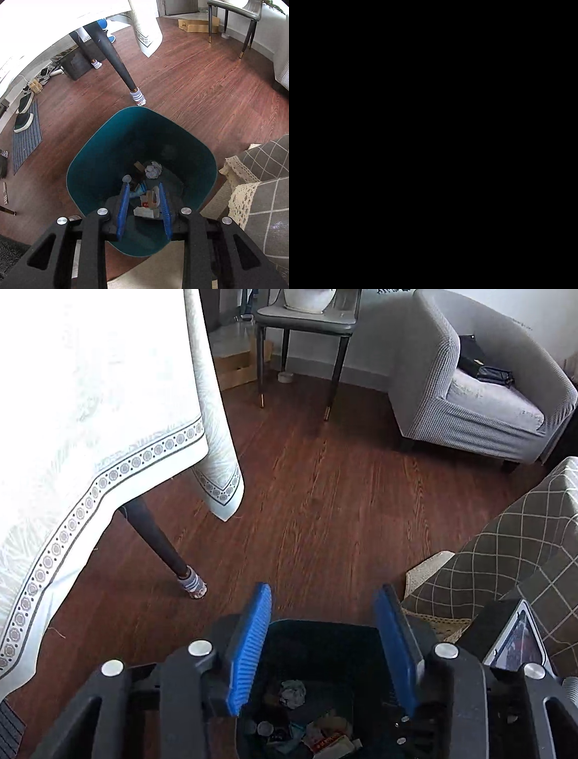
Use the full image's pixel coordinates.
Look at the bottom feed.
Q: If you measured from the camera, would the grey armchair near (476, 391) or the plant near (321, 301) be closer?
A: It looks like the grey armchair is nearer.
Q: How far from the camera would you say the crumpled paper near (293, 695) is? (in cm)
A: 53.6 centimeters, roughly.
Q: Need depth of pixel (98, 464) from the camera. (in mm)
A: About 241 millimeters from the camera.
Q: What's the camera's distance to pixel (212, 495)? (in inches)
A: 17.8 inches or so.
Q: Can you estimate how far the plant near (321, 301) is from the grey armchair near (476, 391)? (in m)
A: Straight line: 0.719 meters.
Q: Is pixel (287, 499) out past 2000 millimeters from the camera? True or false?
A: False
